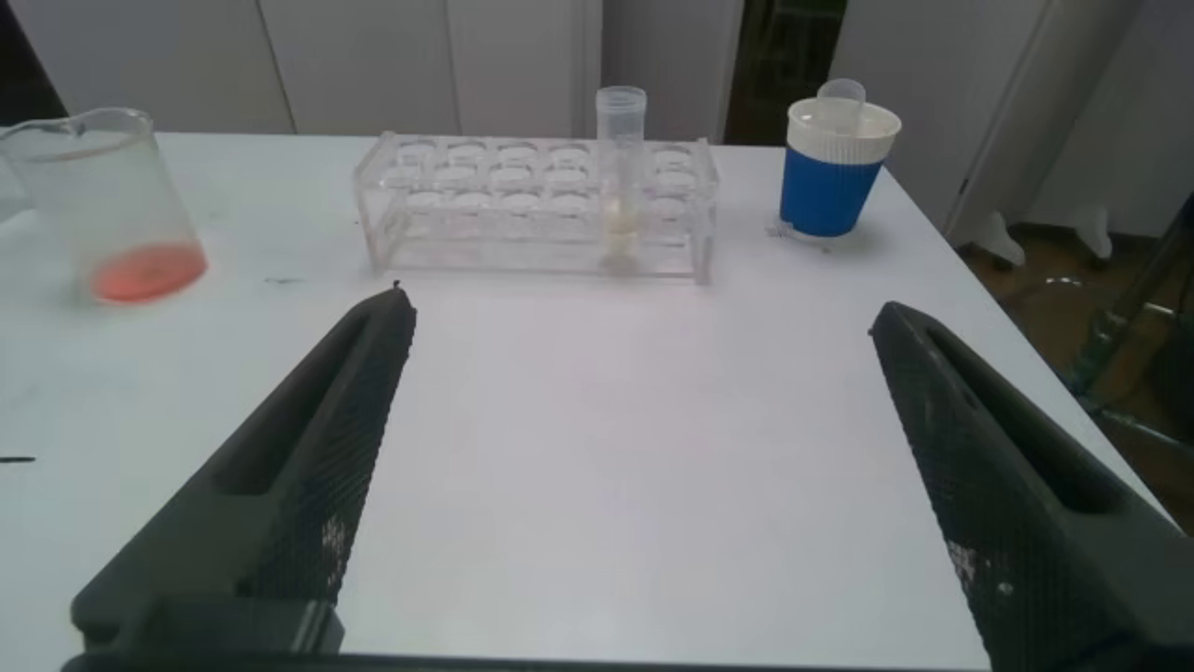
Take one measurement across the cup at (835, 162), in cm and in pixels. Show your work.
Physical size ≈ 6.7 cm
Opposite edges: (788, 140), (873, 180)
Apparent size = √((873 − 788)² + (180 − 140)²) = 94 px
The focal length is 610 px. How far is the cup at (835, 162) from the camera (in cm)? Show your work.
Depth = focal length × physical size / apparent size = 610 × 6.7 / 94 = 43.5 cm
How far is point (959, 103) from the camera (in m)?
1.44
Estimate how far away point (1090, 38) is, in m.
1.43
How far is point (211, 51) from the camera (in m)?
1.27
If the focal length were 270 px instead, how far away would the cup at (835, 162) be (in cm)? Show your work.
Depth = focal length × physical size / apparent size = 270 × 6.7 / 94 = 19.2 cm
